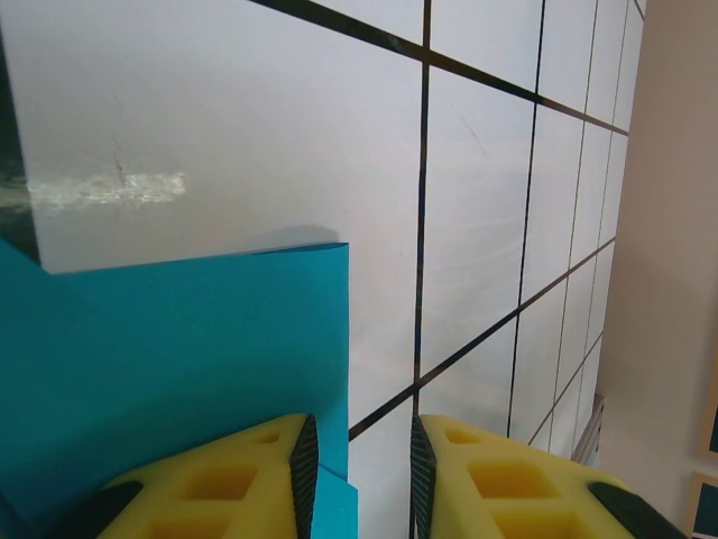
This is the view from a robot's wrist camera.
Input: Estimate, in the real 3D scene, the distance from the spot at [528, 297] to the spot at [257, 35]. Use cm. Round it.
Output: Estimated: 20 centimeters.
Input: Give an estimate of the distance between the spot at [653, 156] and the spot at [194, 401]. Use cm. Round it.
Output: They're about 53 centimeters apart.
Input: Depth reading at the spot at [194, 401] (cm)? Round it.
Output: It's about 8 centimeters away.
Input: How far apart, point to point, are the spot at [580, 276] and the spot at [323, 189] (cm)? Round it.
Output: Around 29 centimeters, point to point.
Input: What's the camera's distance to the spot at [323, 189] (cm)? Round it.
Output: The camera is 10 centimeters from the spot at [323, 189].
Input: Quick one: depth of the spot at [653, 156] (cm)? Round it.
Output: Somewhere near 46 centimeters.
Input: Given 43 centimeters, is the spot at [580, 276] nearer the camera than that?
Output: yep
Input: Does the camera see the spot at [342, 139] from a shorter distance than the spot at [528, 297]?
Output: yep
